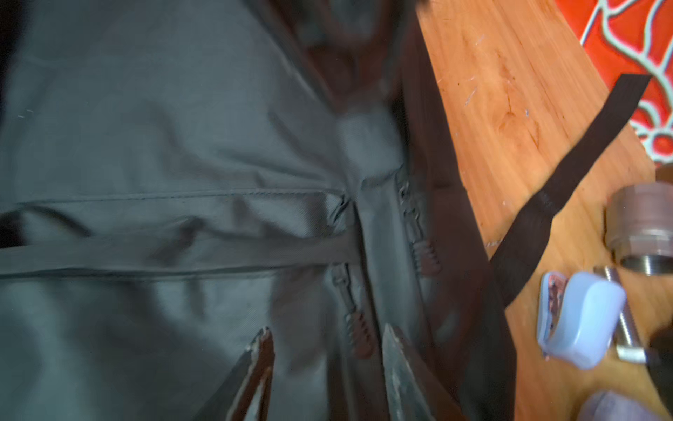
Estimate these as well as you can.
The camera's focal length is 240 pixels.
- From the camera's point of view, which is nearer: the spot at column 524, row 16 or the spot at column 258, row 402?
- the spot at column 258, row 402
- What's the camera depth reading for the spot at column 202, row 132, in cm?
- 16.0 cm
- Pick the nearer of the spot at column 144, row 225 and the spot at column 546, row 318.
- the spot at column 144, row 225
